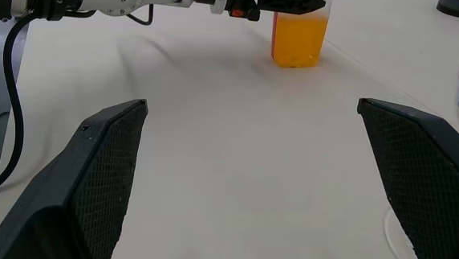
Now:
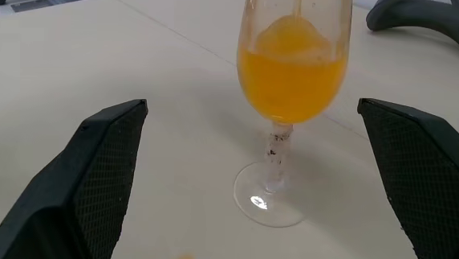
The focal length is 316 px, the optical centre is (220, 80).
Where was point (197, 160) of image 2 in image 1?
[306, 164]
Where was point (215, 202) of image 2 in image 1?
[327, 218]
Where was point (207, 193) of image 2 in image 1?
[318, 205]
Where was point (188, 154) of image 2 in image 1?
[297, 155]
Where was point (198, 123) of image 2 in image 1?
[309, 122]
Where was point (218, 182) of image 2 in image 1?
[331, 196]
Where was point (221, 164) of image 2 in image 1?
[334, 174]
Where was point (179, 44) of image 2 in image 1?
hidden
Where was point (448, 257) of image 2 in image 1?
on the gripper
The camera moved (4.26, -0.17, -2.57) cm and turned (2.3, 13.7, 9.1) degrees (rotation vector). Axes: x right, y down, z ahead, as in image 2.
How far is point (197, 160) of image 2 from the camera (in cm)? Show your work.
Same point in image 1: (306, 164)
Lens distortion: small
With the camera's turn undone = (306, 164) rotated by (-2.3, -13.7, -9.1) degrees = (242, 166)
Disparity in x = 242 − 197 = 45 px
Pixels from centre = 242 − 220 = 22 px
Depth = (focal length × move right − pixels from centre × move ahead) / disparity = (316 × 4.26 − 22 × (-2.57)) / 45 = (1346.16 − (-56.54)) / 45 = 1402.7 / 45 = 31.2 cm
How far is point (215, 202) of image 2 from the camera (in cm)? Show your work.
Same point in image 1: (327, 218)
Lens distortion: small
With the camera's turn undone = (327, 218) rotated by (-2.3, -13.7, -9.1) degrees = (269, 213)
Disparity in x = 269 − 215 = 54 px
Pixels from centre = 269 − 220 = 49 px
Depth = (focal length × move right − pixels from centre × move ahead) / disparity = (316 × 4.26 − 49 × (-2.57)) / 54 = (1346.16 − (-125.93)) / 54 = 1472.09 / 54 = 27.3 cm
